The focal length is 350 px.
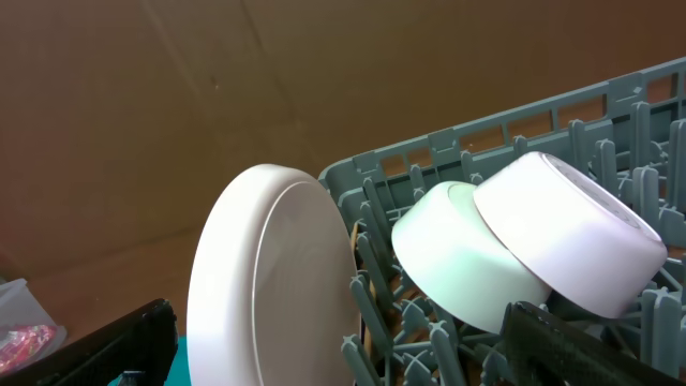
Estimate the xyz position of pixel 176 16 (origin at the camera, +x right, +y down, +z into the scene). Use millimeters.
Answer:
(-256, -274, 539)

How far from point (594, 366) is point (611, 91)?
40.2 cm

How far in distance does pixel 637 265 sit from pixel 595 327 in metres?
0.064

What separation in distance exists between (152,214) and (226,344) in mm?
665

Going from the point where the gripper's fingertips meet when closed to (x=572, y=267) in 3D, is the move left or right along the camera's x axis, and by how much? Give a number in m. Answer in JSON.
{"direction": "right", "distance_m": 0.128}

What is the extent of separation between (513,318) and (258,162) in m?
0.591

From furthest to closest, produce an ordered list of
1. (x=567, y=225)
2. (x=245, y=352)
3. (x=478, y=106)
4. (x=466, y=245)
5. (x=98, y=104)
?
1. (x=98, y=104)
2. (x=478, y=106)
3. (x=466, y=245)
4. (x=567, y=225)
5. (x=245, y=352)

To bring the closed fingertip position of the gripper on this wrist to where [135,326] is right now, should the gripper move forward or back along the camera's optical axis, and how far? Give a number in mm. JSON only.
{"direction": "back", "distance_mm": 18}

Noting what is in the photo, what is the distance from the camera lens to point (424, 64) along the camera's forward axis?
0.543 meters

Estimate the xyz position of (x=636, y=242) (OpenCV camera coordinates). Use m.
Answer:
(0.158, 0.027, 0.183)

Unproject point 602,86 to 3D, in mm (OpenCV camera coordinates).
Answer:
(273, -109, 357)

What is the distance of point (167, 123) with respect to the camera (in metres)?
0.620

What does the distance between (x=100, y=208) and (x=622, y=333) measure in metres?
0.845

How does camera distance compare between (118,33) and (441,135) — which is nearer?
(441,135)

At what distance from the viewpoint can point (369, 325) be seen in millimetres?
260

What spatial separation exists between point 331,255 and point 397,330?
0.361ft

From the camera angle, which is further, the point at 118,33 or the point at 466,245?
the point at 118,33

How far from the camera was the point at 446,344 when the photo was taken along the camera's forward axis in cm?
18.3

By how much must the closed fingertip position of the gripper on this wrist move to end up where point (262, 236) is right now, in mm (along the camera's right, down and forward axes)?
(-37, -13, 73)

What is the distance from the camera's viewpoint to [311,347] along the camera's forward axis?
193 millimetres

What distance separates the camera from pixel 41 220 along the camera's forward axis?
0.748 m

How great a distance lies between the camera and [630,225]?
188mm

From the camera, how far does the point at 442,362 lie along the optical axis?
0.187 meters

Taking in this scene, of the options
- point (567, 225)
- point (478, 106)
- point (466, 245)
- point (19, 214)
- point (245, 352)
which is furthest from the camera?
point (19, 214)

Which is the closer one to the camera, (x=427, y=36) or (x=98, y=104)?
(x=427, y=36)

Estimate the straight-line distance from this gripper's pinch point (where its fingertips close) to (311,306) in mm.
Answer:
114

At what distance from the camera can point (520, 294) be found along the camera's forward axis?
0.668ft
